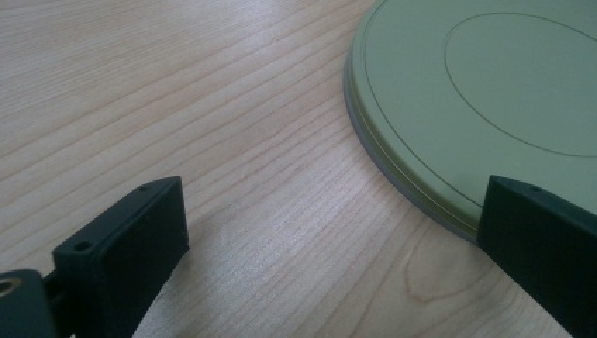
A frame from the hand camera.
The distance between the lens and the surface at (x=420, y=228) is 11.1 centimetres.
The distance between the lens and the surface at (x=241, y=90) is 13.9 centimetres.
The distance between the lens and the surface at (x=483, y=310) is 9.8 centimetres.
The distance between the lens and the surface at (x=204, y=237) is 10.6 centimetres.
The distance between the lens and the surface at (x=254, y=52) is 15.1 centimetres.
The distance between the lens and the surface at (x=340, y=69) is 14.8 centimetres.
